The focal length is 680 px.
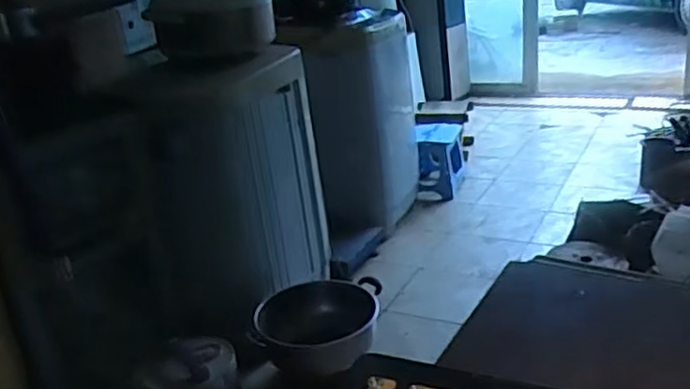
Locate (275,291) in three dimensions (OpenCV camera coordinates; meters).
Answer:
(-0.196, 0.270, 1.895)

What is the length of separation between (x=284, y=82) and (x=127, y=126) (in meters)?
0.52

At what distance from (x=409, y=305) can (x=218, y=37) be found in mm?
996

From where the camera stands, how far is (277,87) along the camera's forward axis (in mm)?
1873

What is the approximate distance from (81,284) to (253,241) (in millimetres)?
462

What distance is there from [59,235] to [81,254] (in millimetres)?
69

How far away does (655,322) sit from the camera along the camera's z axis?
61.5 centimetres

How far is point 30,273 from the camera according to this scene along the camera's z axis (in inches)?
55.22

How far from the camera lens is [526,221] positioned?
9.333ft

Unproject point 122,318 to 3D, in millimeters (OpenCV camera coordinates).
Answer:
(-525, 292, 1590)

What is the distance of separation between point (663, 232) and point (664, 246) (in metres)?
0.04

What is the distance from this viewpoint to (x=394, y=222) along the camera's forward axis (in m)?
2.66

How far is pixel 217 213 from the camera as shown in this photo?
1.69m

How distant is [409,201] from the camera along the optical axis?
2.92 metres

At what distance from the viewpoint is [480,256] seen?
2509 mm

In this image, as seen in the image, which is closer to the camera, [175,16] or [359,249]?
[175,16]

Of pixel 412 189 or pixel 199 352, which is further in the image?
pixel 412 189

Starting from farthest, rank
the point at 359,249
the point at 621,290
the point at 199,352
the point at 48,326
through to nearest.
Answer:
the point at 359,249 > the point at 199,352 > the point at 48,326 > the point at 621,290

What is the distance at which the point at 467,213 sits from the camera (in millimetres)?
2929

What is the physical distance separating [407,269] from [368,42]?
847 millimetres

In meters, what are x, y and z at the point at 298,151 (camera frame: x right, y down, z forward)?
(-0.137, -0.127, 1.992)

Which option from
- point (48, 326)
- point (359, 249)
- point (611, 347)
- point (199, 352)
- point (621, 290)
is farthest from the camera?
point (359, 249)

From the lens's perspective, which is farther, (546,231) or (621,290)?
(546,231)
